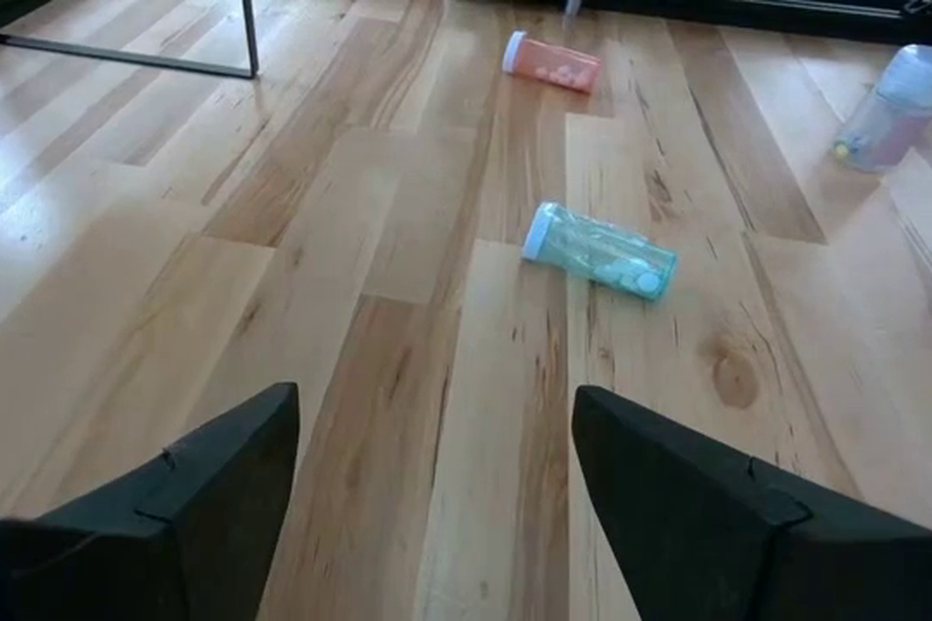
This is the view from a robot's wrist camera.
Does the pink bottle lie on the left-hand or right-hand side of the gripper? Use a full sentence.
With respect to the fingers, the pink bottle is located on the right.
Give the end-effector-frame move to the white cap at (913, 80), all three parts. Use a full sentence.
Getting the fingertips onto the white cap at (913, 80) requires moving 26.1 centimetres to the right, 7.2 centimetres up and 22.1 centimetres forward.
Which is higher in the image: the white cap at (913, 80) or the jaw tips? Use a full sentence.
In the image, the white cap at (913, 80) appears higher than the jaw tips.
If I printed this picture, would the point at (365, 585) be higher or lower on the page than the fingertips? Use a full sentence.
In the picture, the point at (365, 585) appears lower than the fingertips.
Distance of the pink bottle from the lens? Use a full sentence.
The distance from the camera to the pink bottle is 38.0 centimetres.
